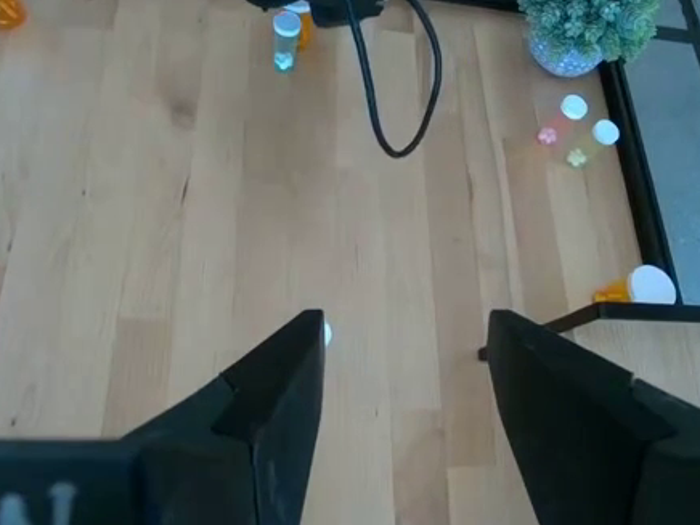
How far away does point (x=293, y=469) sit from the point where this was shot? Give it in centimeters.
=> Point (x=293, y=469) sits about 8.5 centimeters away.
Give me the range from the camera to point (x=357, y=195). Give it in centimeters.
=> Point (x=357, y=195) sits about 52.5 centimeters away.
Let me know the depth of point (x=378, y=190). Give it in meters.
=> I'd say 0.531 meters.
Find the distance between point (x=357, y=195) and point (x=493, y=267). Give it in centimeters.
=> Approximately 15.6 centimeters.
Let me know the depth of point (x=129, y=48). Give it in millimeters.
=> 531 millimeters, roughly.
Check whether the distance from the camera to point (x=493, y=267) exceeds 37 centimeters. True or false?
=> True
